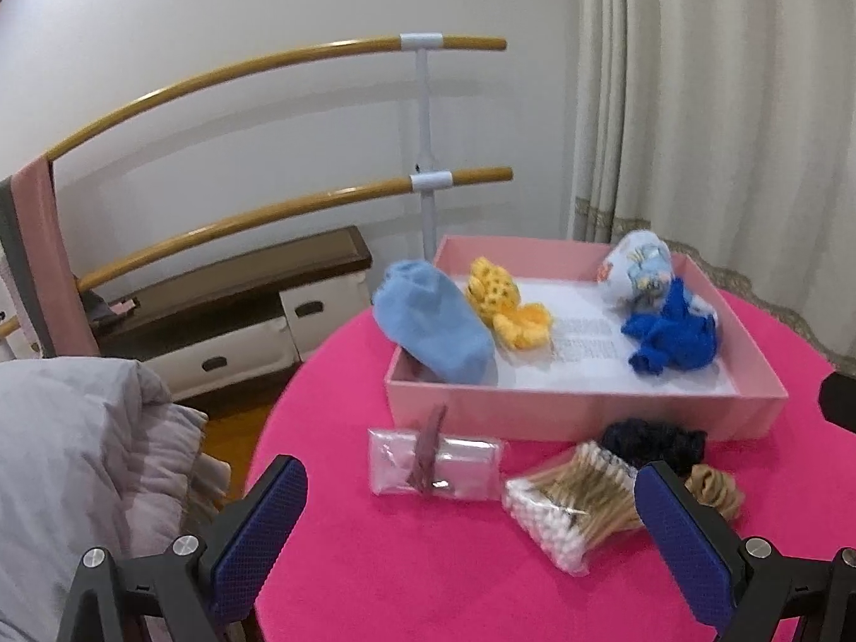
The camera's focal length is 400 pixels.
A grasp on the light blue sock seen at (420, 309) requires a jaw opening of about 116 mm.
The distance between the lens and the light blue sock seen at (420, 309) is 346 mm.
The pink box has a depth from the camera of 301 mm.
